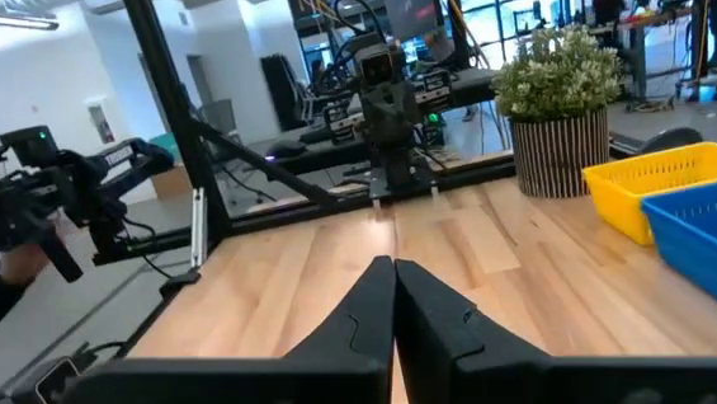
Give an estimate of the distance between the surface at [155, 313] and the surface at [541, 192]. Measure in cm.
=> 58 cm
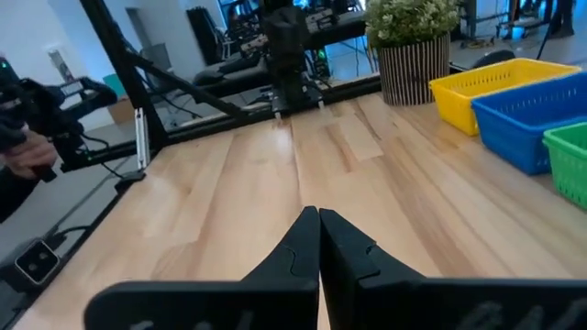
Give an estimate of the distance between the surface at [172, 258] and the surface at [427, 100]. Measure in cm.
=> 52 cm
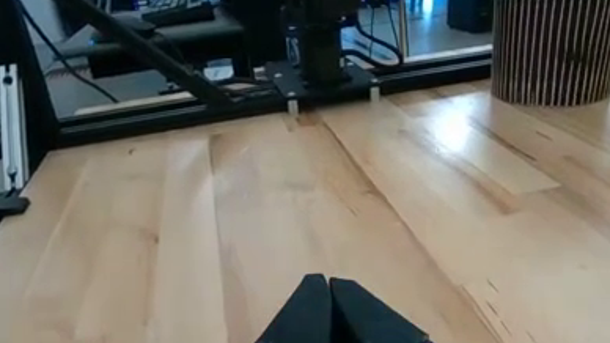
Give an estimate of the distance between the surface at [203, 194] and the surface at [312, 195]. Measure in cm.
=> 10 cm
